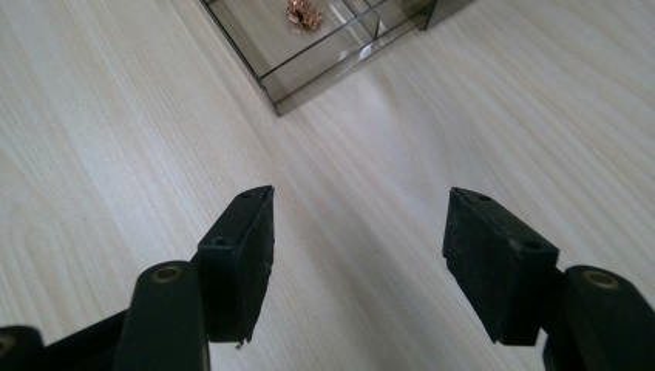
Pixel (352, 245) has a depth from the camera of 15.8 cm.
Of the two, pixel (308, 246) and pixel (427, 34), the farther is pixel (427, 34).
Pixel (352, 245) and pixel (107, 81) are 15.4 cm apart.
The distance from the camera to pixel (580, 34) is 18.2 cm.
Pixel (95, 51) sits 18.0 cm from the camera.
